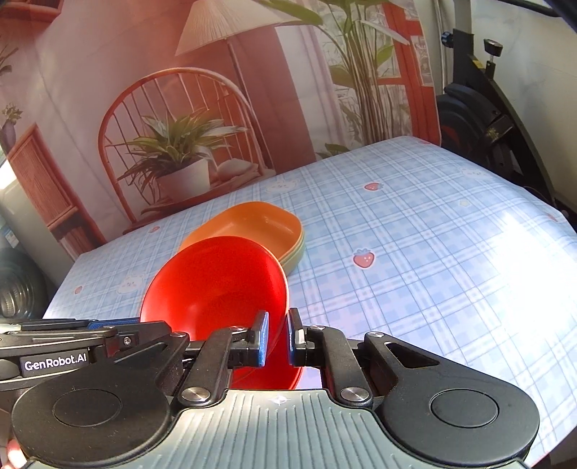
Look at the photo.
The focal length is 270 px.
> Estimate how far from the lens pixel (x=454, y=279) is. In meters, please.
0.23 m
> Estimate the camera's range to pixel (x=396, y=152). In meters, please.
0.47 m
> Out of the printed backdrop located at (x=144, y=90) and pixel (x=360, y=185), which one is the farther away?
the printed backdrop located at (x=144, y=90)
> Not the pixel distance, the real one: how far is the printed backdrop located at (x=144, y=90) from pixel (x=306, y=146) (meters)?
0.43 m
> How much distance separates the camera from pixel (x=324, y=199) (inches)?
17 in
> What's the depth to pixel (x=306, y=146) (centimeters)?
65 cm
